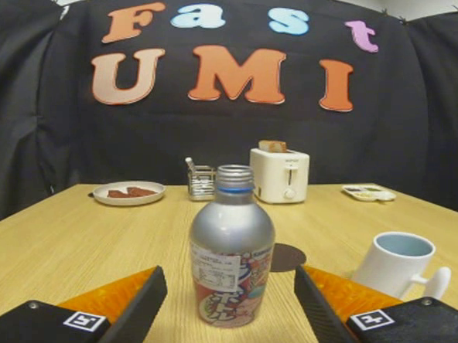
Do you know how wide the bottle at x=233, y=233 is? -> 58 mm
The round dark brown coaster at x=288, y=255 is how far from the bottle at x=233, y=233? -> 189 mm
